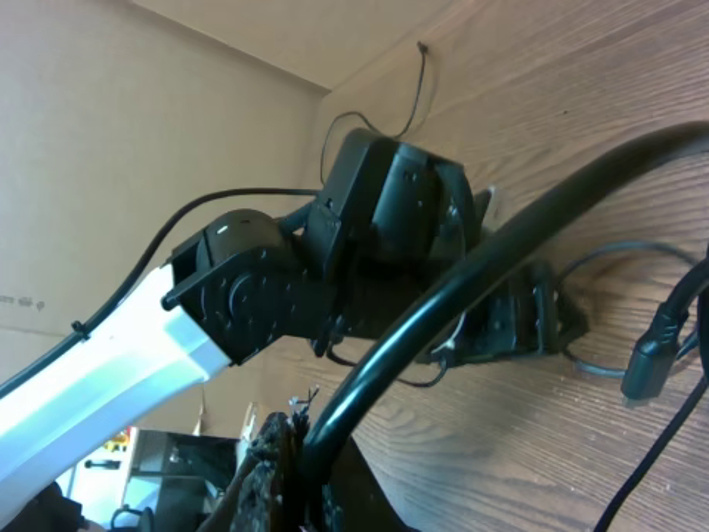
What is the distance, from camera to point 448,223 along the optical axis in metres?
0.282

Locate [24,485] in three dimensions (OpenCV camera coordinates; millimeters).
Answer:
(-183, 122, 251)

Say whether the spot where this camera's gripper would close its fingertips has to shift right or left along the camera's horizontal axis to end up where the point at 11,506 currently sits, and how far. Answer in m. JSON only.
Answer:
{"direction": "left", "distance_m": 0.184}

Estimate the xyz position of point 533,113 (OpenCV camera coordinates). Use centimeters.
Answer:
(17.5, -15.0, 48.2)

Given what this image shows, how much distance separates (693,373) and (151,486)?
3.847m

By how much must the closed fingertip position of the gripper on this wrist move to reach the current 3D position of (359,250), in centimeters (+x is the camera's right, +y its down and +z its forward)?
(1.0, -4.3, 17.8)

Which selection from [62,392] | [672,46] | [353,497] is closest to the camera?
[353,497]

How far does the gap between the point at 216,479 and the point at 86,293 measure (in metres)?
2.970

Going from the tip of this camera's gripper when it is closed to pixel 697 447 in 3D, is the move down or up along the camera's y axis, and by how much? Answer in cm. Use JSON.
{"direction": "down", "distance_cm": 7.5}

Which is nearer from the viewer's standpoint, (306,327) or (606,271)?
(306,327)

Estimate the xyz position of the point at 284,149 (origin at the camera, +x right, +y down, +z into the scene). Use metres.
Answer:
(-0.152, -0.249, 1.020)

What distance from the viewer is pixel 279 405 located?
0.886 m

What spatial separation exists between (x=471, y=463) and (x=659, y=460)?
17.0 cm

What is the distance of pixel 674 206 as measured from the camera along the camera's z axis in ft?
1.139

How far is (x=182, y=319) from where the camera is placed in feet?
0.787

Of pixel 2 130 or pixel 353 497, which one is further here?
pixel 2 130

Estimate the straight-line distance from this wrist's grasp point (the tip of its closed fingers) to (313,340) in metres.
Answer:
0.176

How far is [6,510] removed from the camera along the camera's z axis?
0.826ft

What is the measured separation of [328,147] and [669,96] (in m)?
0.654

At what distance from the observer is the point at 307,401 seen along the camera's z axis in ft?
2.509

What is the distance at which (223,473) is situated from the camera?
3.350m

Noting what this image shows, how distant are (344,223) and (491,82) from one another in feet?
1.231

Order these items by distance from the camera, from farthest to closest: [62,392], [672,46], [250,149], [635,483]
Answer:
1. [250,149]
2. [672,46]
3. [635,483]
4. [62,392]

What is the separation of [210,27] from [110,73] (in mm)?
207

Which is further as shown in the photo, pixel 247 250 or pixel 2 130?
pixel 2 130

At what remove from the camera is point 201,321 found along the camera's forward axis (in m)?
0.245

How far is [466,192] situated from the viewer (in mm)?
278
